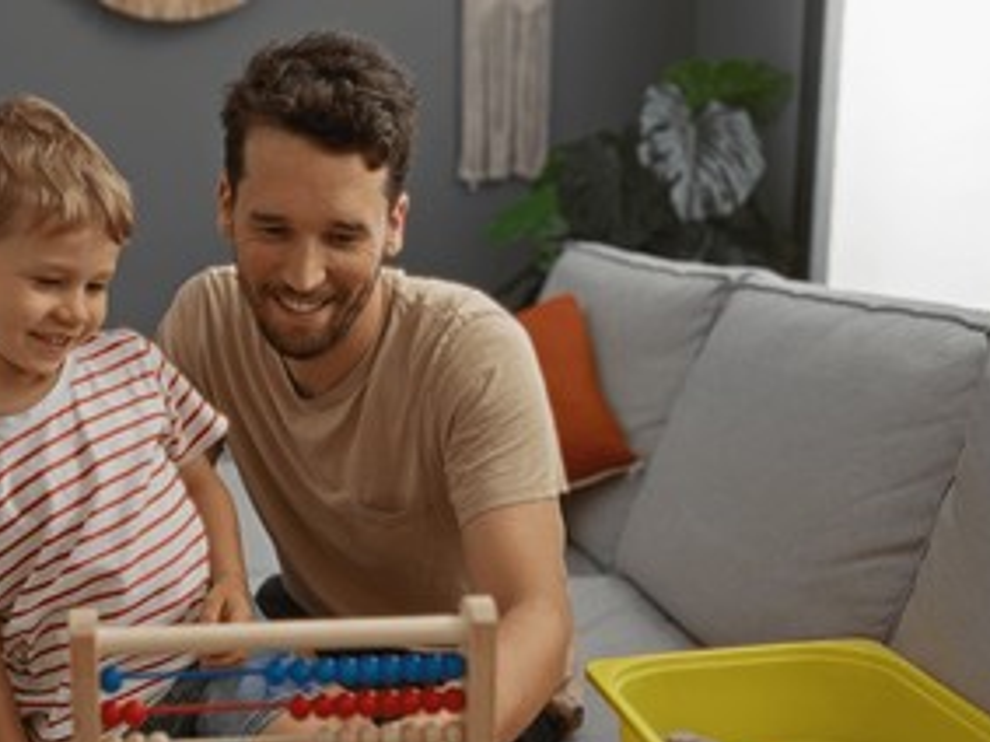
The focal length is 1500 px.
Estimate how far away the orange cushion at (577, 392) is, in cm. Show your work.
Opposite edges: (545, 299), (605, 481)
Actual size ≈ 30.3 cm
Size in pixels = √((605 - 545)² + (481 - 299)²) = 192 px
Depth = focal length · actual size / size in pixels = 1500 · 30.3 / 192 = 236.7 cm
